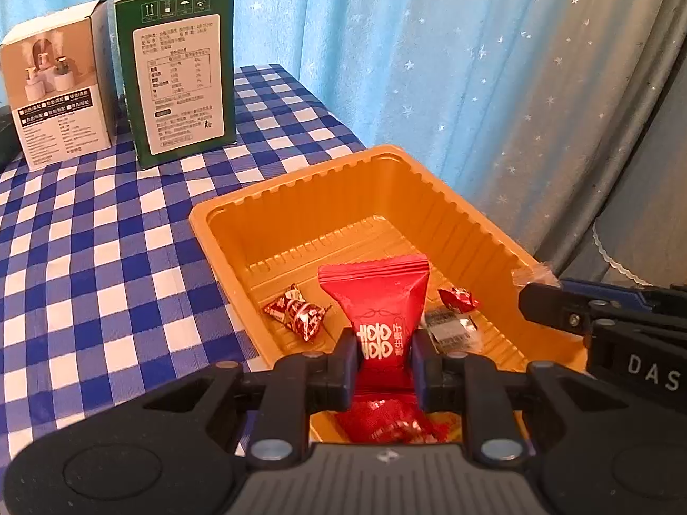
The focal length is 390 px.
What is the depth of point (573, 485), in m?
0.05
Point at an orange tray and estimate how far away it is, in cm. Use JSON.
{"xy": [271, 203], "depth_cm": 31.2}
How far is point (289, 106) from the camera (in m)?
0.52
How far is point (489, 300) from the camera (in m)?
0.33
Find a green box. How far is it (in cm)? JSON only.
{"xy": [179, 71], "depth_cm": 33.9}
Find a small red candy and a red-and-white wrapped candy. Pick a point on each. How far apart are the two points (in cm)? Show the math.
Small red candy: pixel (458, 299), depth ≈ 28.5 cm
Red-and-white wrapped candy: pixel (296, 313), depth ≈ 28.3 cm
Difference in the image plane ≈ 12.0 cm
Depth difference = 28.5 - 28.3 = 0.2 cm
Straight-line distance = sqrt(difference in the image plane^2 + depth difference^2) = sqrt(12.0^2 + 0.2^2) = 12.0 cm
